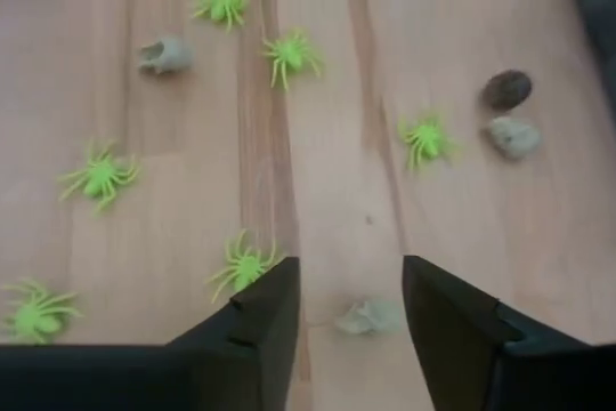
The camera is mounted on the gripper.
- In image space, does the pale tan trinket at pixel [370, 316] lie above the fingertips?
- No.
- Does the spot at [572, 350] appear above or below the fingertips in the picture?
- In the picture, the spot at [572, 350] is below the fingertips.
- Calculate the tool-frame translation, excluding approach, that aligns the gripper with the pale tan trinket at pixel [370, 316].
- Move the gripper 0.5 inches right and 1.7 inches down.
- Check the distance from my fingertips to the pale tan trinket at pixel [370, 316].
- 2.2 inches in a straight line.
